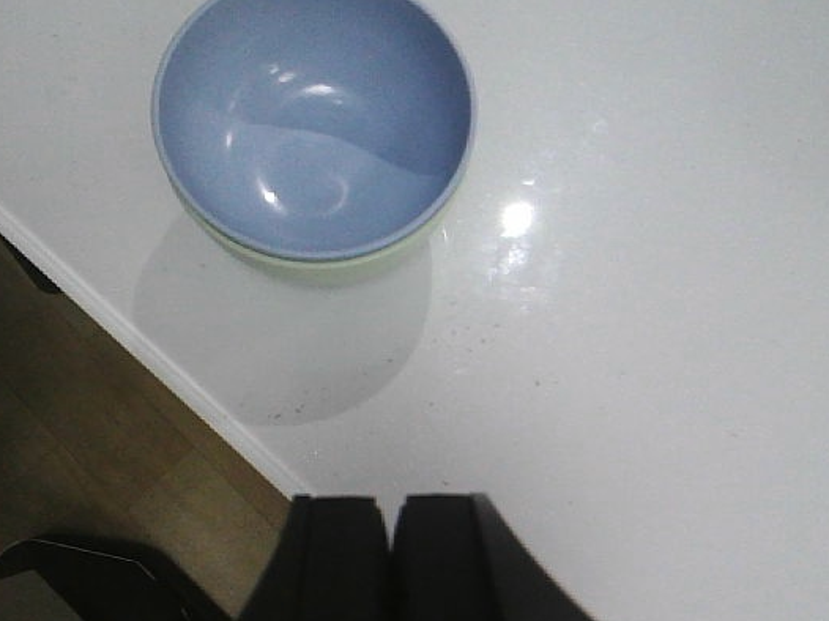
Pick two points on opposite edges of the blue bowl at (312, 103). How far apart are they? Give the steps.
Real size ≈ 13.7 cm
Edge pixels: (153, 122), (472, 122)
Apparent size = 472 - 153 = 319 px
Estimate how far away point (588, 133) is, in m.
0.43
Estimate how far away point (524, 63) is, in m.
0.45
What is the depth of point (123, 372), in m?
1.20
